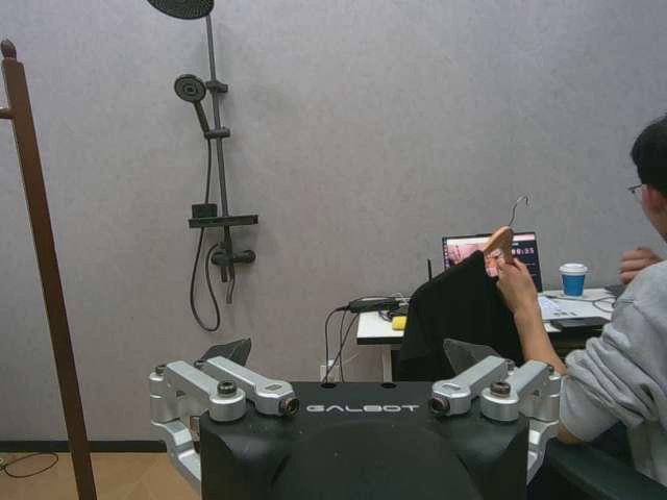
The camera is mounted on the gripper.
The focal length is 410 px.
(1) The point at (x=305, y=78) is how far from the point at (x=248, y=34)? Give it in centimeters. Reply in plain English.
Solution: The direct distance between the point at (x=248, y=34) and the point at (x=305, y=78) works out to 30 cm.
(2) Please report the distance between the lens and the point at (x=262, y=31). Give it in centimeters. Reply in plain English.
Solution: In this image, the depth of the point at (x=262, y=31) is roughly 168 cm.
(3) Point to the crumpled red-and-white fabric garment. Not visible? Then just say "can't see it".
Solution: can't see it
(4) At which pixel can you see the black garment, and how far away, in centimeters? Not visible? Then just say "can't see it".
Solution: (x=459, y=314), 81 cm
